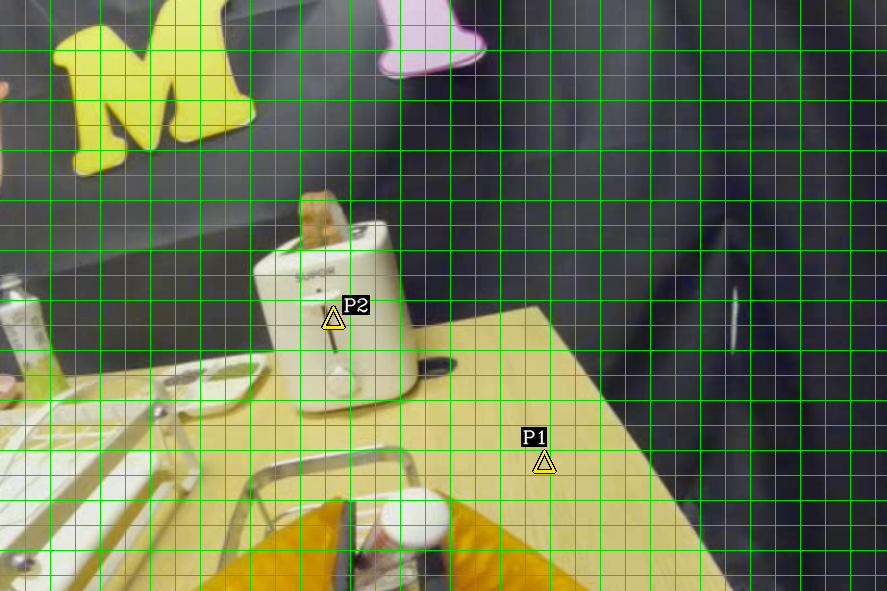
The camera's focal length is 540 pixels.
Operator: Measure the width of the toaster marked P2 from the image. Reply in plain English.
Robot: Roughly 12.2 cm.
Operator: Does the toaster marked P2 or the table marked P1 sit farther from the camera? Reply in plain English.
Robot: The toaster sits farther back.
